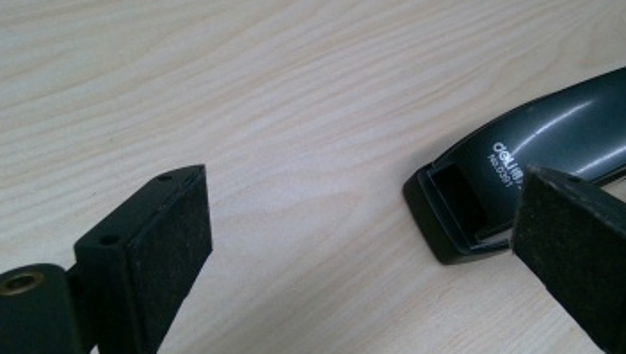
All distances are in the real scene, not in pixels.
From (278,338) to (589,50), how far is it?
0.288 m

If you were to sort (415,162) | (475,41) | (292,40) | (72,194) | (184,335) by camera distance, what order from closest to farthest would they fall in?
(184,335) → (72,194) → (415,162) → (292,40) → (475,41)

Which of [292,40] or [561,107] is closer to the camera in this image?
[561,107]

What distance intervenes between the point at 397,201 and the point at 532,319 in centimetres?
8.1

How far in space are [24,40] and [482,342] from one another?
261mm

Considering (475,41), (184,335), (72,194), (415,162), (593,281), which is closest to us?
(593,281)

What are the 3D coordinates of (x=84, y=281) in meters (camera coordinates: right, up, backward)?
(-0.040, -0.018, -0.069)

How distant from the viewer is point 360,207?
7.20 inches

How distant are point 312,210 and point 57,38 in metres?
0.158

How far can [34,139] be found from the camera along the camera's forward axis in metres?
0.178

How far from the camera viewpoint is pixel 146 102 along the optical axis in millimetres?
194

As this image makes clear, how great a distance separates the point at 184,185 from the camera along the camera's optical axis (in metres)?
0.092

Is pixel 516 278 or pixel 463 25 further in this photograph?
pixel 463 25

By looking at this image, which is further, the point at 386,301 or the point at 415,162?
the point at 415,162

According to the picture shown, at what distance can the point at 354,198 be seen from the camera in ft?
0.605

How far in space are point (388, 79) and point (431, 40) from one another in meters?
0.050

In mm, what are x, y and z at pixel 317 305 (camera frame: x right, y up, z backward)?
(2, -53, -159)

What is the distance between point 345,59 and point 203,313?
0.513 feet

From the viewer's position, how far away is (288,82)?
0.698ft

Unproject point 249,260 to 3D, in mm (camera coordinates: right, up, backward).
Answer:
(-26, -35, -164)

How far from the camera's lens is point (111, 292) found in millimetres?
69

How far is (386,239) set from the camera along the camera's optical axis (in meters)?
0.177

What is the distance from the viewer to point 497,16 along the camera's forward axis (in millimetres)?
269
